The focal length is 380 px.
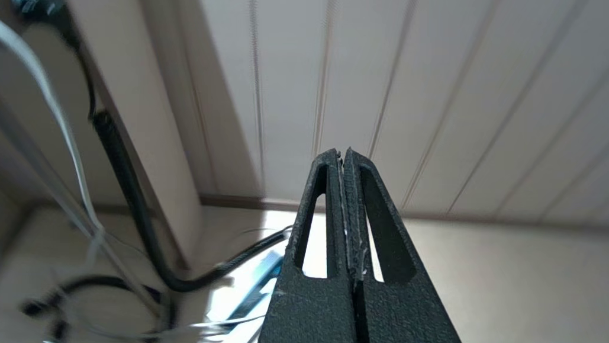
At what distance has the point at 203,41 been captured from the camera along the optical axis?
2.177 ft

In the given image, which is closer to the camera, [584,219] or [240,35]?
[240,35]

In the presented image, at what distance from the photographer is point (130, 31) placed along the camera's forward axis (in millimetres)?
549

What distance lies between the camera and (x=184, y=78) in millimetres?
732

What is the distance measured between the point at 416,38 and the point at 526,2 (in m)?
0.155

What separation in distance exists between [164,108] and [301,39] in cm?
28.4

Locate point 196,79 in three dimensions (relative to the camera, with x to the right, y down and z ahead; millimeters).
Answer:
(-209, -177, 732)

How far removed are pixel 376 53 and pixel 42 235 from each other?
3.104ft

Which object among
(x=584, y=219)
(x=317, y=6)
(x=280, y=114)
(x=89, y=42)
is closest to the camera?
(x=89, y=42)

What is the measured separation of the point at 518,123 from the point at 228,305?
2.385ft

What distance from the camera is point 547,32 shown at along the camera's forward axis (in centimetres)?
55.6

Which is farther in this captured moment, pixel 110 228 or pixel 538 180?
pixel 110 228

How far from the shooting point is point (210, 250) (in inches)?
38.56

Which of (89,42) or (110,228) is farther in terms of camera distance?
(110,228)

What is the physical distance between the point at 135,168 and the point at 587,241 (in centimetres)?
110.8

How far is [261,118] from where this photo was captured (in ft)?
2.611

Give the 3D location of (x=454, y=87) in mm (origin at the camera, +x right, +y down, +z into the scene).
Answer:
(264, -147, 663)

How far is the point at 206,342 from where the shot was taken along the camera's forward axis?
2.703 ft

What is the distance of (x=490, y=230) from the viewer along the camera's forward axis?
1.001 meters

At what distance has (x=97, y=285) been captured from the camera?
0.910 metres

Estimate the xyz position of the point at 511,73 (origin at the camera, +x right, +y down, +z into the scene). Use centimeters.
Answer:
(34.1, -16.2, 61.8)

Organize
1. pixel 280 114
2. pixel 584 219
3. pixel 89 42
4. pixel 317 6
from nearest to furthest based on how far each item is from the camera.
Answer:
1. pixel 89 42
2. pixel 317 6
3. pixel 280 114
4. pixel 584 219

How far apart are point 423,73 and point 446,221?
1.618 ft
